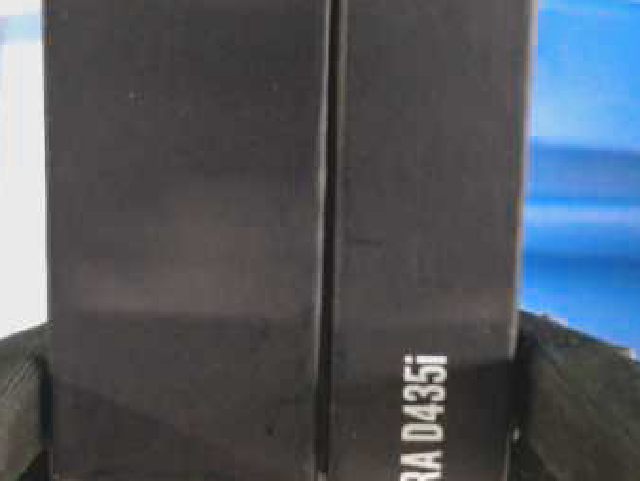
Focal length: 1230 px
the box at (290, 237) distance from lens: 128 mm
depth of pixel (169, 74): 124 mm
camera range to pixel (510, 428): 137 mm
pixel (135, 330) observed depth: 130 mm
